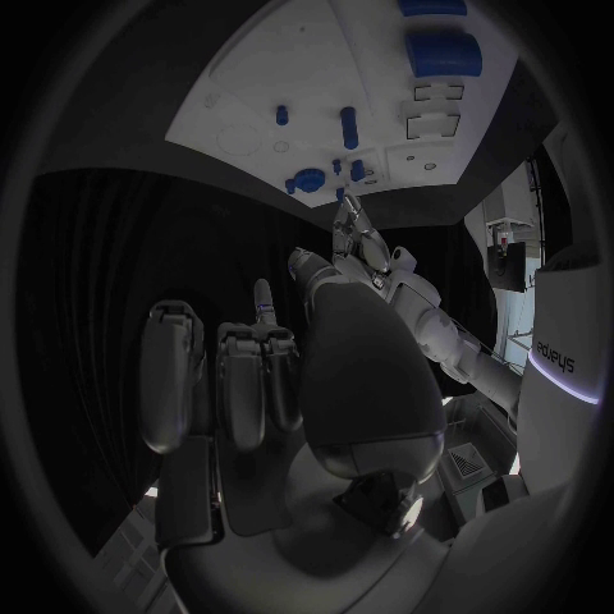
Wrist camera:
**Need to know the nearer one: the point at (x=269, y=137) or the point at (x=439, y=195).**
point at (x=269, y=137)

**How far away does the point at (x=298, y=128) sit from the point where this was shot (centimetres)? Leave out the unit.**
17.0

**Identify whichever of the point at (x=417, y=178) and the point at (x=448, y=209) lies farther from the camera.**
point at (x=448, y=209)

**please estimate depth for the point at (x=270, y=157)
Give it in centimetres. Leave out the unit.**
23.8

